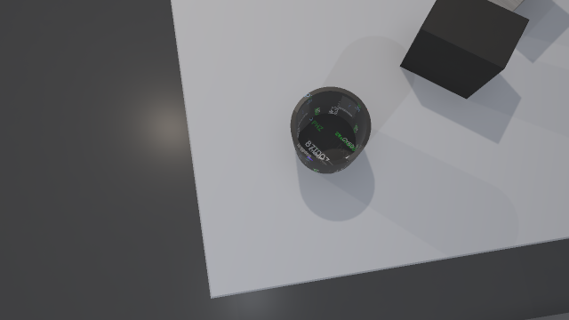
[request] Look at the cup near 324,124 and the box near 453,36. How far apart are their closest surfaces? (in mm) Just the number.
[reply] 82
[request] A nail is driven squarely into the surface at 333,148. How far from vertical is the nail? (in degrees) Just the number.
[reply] 0
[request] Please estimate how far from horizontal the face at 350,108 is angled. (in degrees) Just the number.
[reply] 89
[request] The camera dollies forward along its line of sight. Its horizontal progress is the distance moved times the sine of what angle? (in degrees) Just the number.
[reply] 10
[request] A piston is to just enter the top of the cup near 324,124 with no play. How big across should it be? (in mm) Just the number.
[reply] 66
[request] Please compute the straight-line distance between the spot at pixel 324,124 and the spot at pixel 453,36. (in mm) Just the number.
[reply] 156
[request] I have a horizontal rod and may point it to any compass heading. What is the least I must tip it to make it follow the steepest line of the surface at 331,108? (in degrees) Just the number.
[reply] 88
